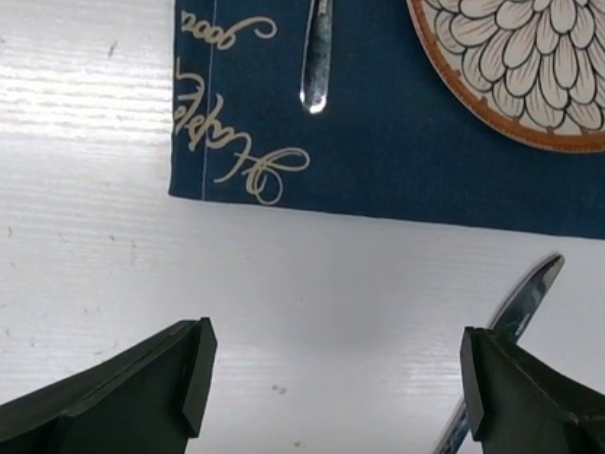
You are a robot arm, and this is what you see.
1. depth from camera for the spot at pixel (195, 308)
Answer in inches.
13.2
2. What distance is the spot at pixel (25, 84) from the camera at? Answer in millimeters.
309
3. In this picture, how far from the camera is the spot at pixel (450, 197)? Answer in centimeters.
33.8
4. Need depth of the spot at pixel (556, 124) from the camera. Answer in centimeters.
31.9
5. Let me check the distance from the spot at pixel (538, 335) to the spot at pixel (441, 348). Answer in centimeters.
6.8
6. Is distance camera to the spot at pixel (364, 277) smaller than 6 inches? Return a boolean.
false
